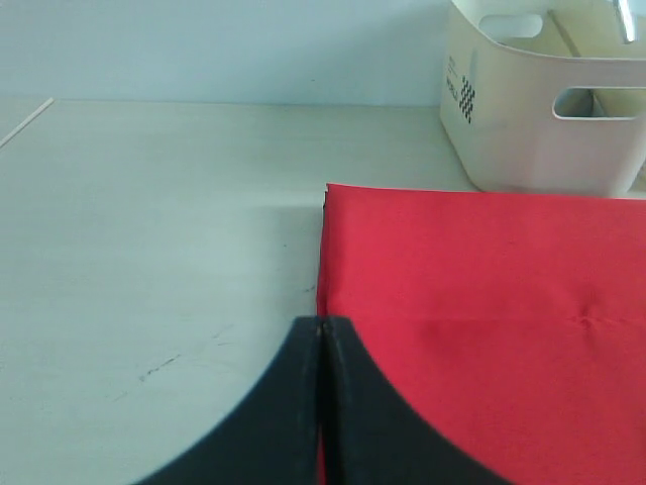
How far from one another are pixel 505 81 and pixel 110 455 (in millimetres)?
387

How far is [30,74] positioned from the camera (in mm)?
623

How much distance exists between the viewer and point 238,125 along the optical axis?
0.593m

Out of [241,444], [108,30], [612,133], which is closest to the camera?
[241,444]

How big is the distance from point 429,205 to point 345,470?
361 mm

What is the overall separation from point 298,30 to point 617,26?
1.091 ft

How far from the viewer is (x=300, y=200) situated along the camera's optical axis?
0.466 m

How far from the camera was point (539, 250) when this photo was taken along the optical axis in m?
0.381

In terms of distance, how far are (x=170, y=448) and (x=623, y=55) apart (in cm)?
50.8

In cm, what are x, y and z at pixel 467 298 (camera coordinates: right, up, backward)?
(10.2, -5.5, -34.7)

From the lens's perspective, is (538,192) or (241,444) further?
(538,192)

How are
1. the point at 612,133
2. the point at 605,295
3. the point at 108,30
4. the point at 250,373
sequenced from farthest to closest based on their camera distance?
the point at 108,30 > the point at 612,133 > the point at 605,295 > the point at 250,373

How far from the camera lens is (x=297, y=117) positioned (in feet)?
2.015

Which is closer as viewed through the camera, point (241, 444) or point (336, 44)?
point (241, 444)

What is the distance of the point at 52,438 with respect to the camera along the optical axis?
0.898 feet

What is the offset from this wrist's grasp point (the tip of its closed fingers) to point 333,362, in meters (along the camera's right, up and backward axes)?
(0.001, 0.005, 0.027)

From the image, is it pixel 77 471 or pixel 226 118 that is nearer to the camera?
pixel 77 471

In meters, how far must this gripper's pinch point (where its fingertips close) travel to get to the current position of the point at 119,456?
0.205

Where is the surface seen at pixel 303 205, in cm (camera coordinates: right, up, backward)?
(-1.6, 1.3, -45.8)

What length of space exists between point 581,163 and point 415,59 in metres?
0.252

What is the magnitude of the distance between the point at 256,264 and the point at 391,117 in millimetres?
311

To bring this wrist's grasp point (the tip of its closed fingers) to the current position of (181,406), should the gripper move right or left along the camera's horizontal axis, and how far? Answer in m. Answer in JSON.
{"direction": "left", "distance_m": 0.083}

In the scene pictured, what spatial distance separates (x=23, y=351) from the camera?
32.1 cm

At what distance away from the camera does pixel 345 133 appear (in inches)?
22.84

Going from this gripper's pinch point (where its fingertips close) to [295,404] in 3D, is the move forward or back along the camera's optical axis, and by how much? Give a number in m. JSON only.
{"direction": "back", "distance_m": 0.042}

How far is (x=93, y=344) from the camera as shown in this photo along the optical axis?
32.6 centimetres

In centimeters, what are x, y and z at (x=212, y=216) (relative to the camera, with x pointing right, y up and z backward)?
(-9.7, 0.3, -44.1)
